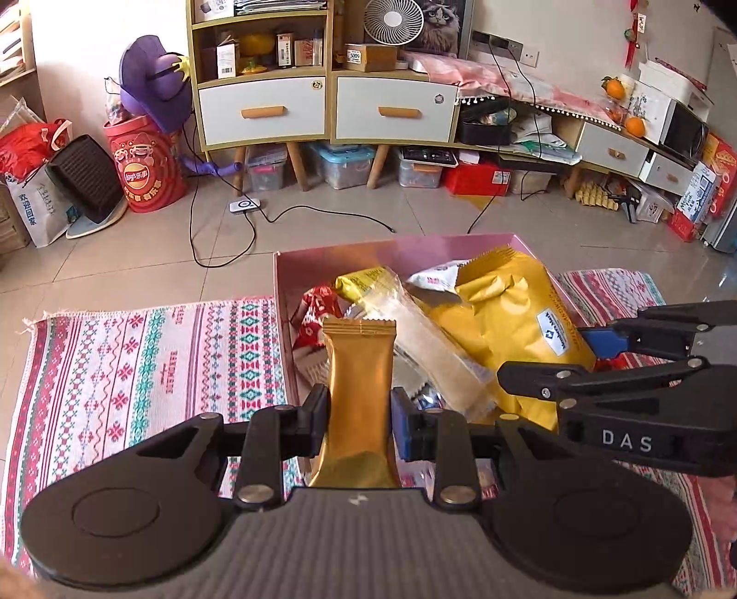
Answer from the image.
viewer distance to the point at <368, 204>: 105.0 cm
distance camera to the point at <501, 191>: 114.1 cm
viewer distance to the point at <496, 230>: 101.4 cm
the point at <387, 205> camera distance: 105.5 cm
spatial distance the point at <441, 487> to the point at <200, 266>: 89.2 cm
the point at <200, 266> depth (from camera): 82.8 cm
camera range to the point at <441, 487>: 6.4 cm
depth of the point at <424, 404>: 22.8 cm
